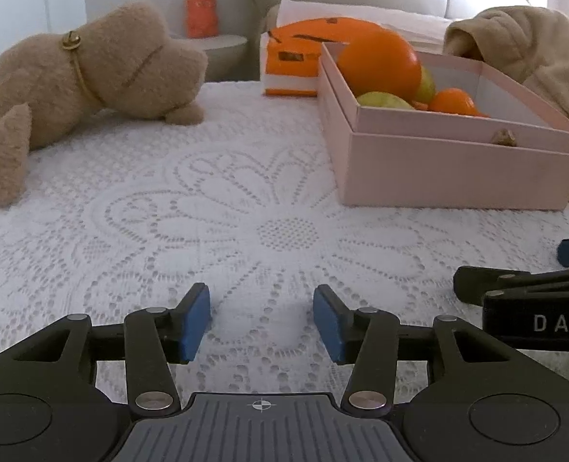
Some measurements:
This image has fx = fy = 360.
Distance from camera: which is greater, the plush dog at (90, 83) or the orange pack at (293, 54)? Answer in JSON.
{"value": "orange pack"}

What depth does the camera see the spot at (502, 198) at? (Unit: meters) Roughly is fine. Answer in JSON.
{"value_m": 0.23}

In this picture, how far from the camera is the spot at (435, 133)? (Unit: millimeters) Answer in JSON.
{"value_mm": 199}

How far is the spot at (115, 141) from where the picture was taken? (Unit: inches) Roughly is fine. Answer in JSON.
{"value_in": 11}

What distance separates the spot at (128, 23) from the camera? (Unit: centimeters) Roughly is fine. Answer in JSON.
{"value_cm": 25}

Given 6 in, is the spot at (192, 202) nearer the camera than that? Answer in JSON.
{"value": false}

